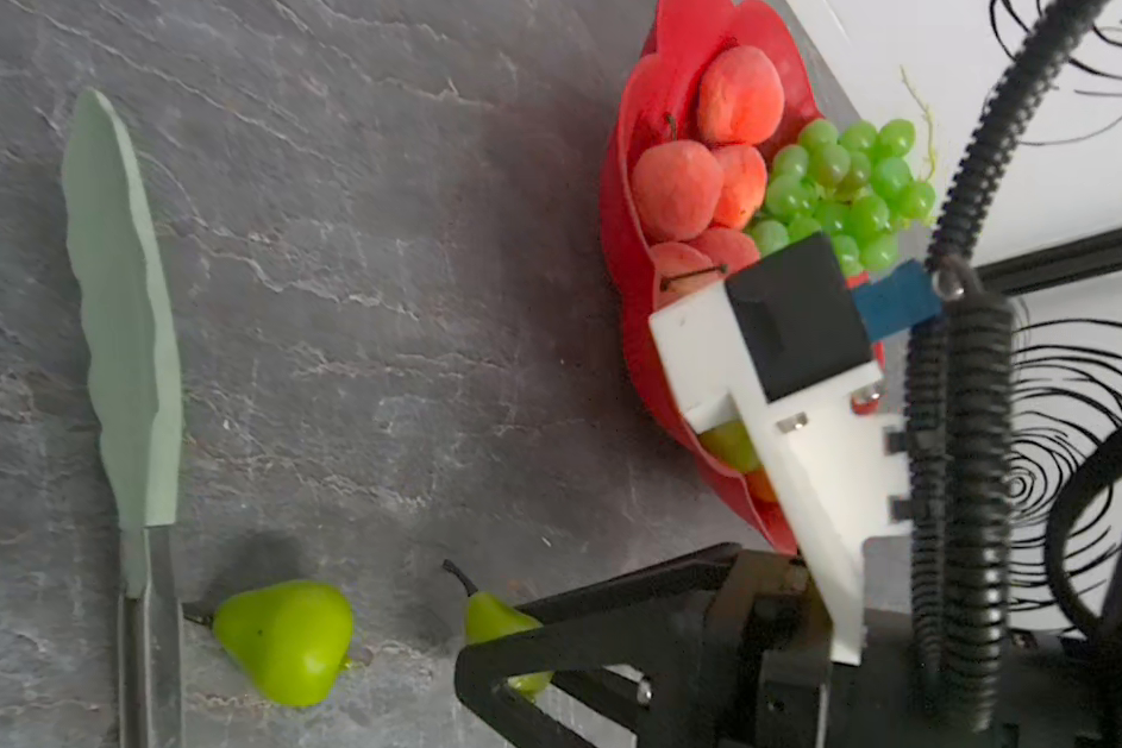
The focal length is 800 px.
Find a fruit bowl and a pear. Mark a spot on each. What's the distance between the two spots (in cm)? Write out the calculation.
Fruit bowl: pixel (701, 24), depth ≈ 36.7 cm
Pear: pixel (281, 629), depth ≈ 20.0 cm
Gap across the image ≈ 27.4 cm
Depth gap = 36.7 - 20.0 = 16.7 cm
Straight-line distance = √(gap across the image² + depth gap²) = √(27.4² + 16.7²) = 32.1 cm
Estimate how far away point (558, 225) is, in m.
0.341
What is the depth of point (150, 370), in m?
0.176
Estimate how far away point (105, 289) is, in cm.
18.8
